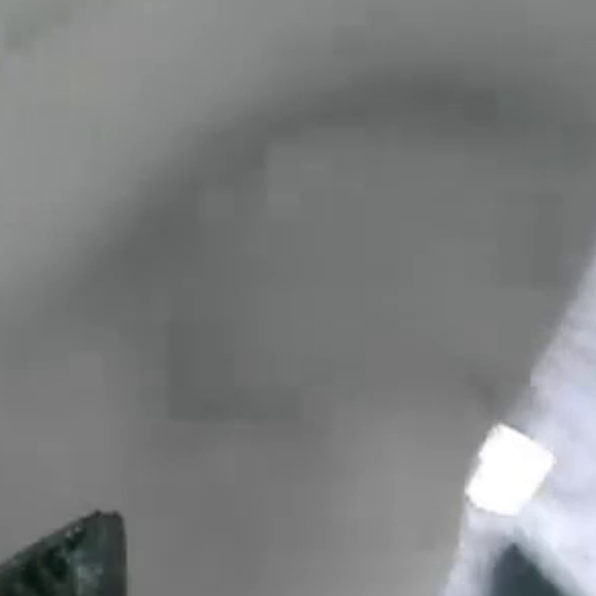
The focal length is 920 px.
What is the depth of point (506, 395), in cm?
17.3
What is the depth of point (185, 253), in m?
0.158
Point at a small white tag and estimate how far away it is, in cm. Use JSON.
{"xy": [510, 469], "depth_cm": 17.7}
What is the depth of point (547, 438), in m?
0.176
